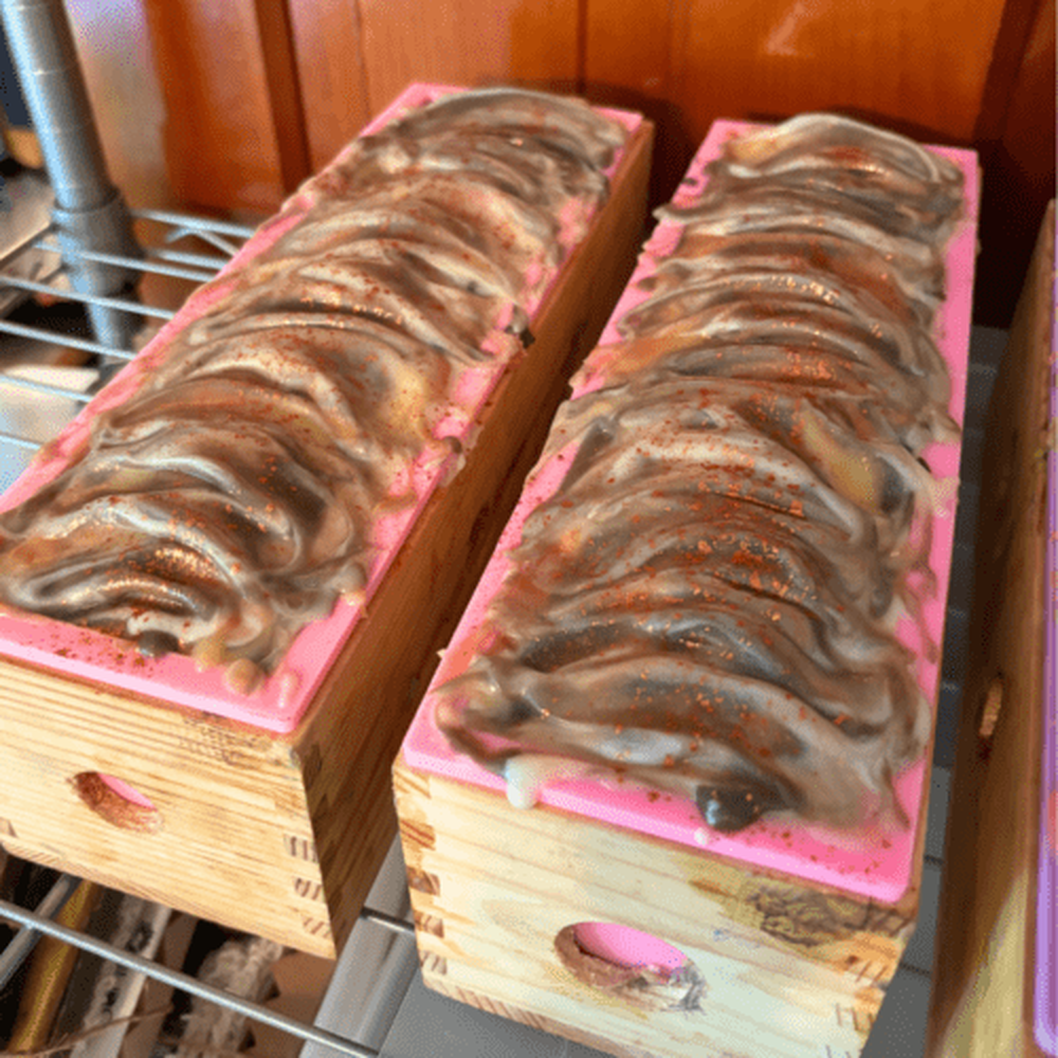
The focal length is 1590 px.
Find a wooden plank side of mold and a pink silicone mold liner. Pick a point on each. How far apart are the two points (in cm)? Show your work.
Wooden plank side of mold: pixel (451, 557), depth ≈ 44.9 cm
Pink silicone mold liner: pixel (678, 813), depth ≈ 34.4 cm
Difference in the image plane ≈ 7.6 cm
Depth difference = 44.9 - 34.4 = 10.5 cm
Total distance = √(difference in the image plane² + depth difference²) = √(7.6² + 10.5²) = 13.0 cm
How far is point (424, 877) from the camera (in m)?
0.38
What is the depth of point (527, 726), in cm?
35.8
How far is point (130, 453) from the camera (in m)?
0.41
